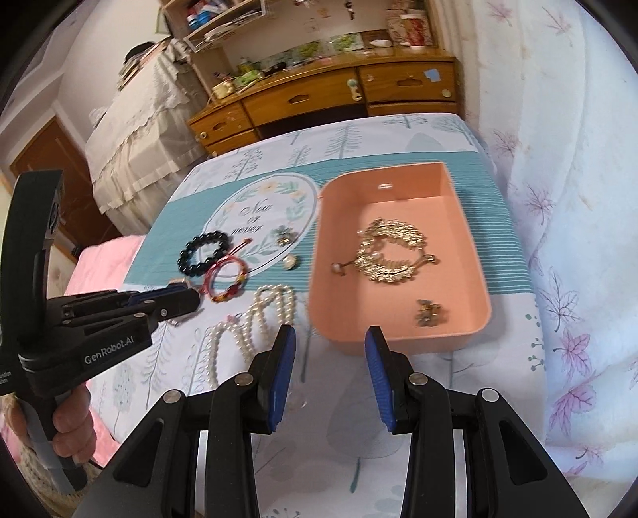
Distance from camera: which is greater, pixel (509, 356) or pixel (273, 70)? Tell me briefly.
It would be pixel (273, 70).
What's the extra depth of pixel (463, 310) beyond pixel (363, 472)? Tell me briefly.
1.7 inches.
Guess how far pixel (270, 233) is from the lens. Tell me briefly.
About 11.9 inches.
